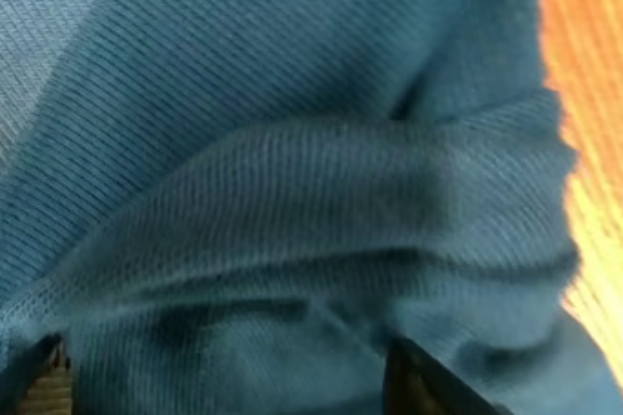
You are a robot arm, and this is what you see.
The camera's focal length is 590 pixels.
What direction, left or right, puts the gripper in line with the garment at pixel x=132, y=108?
left
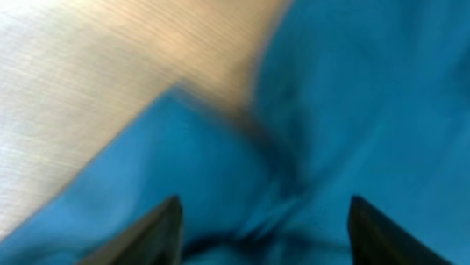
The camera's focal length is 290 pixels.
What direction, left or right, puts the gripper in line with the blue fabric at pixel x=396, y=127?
right
